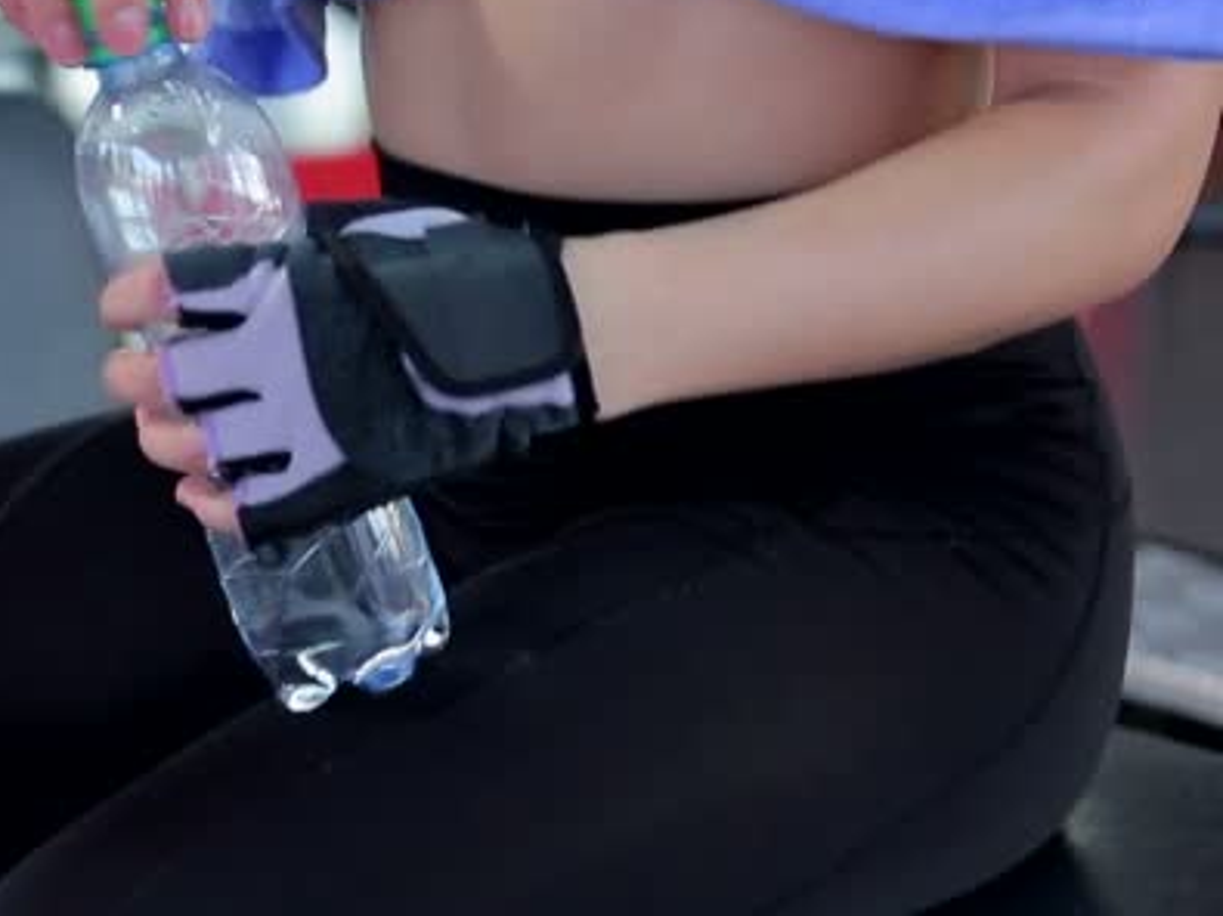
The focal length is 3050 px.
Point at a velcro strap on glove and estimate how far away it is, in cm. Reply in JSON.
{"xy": [459, 295], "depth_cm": 75.1}
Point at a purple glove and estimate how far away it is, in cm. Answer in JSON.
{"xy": [369, 357], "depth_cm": 75.2}
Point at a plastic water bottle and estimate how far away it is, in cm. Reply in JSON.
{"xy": [249, 196], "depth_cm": 102.6}
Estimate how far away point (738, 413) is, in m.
0.860
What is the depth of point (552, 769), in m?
0.781
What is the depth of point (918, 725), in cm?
81.3
